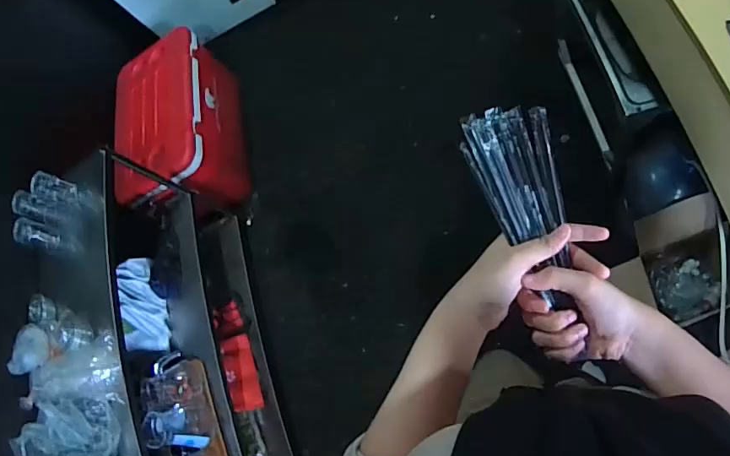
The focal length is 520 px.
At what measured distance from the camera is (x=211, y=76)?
182.7cm

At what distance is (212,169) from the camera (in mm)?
1694

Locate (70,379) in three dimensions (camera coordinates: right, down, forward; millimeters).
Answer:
(-694, 332, 1017)

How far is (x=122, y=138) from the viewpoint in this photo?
67.77 inches

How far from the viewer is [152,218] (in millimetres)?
1596

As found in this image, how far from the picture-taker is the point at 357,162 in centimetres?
177.5

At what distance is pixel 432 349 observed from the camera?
43.3 centimetres

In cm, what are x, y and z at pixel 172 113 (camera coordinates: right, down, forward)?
(-66.6, -37.6, 165.1)

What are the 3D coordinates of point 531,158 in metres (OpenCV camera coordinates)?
(0.139, -0.059, 0.416)

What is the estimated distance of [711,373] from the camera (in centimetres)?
36.5

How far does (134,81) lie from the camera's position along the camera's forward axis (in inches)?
70.60

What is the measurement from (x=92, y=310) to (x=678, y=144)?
57.14 inches

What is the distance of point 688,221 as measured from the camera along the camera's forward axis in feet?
3.309
